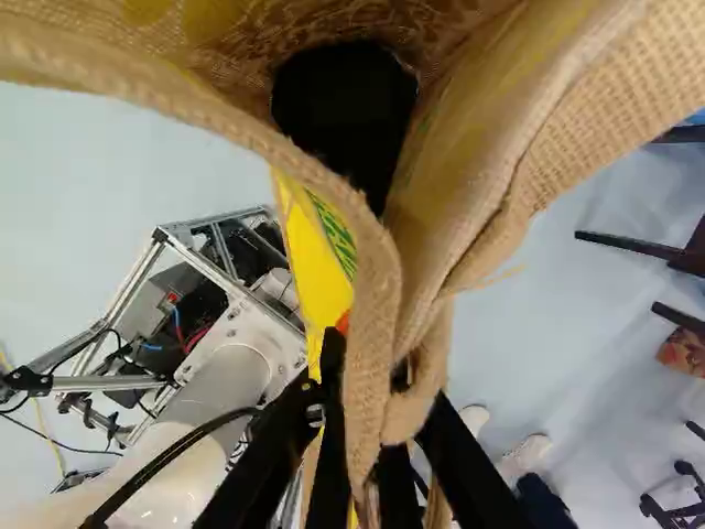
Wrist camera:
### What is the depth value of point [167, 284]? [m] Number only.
0.580

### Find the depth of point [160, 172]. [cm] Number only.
97.2

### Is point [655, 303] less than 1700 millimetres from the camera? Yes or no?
Yes

